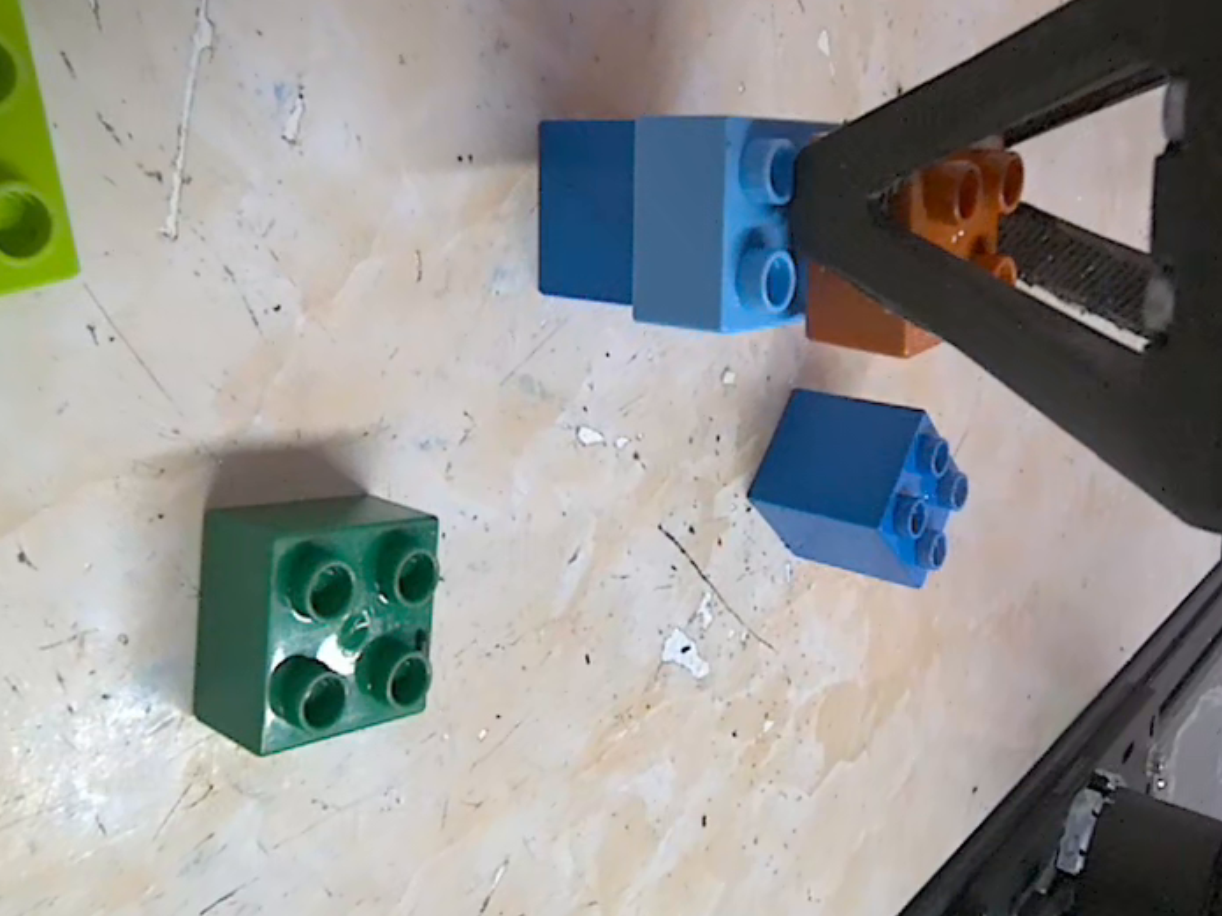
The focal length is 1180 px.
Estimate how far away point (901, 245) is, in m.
0.17
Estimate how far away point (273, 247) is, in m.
0.19
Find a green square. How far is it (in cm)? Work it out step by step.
Pixel: (313, 663)
Opposite edges: (199, 617), (431, 631)
Span in the image = sqrt((431 - 199)**2 + (631 - 617)**2) = 232 px
Real span ~ 3.6 cm
Distance from the camera = focal length * real span / span in the image = 1180 * 3.6 / 232 = 18.3 cm
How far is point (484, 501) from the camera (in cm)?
22.9
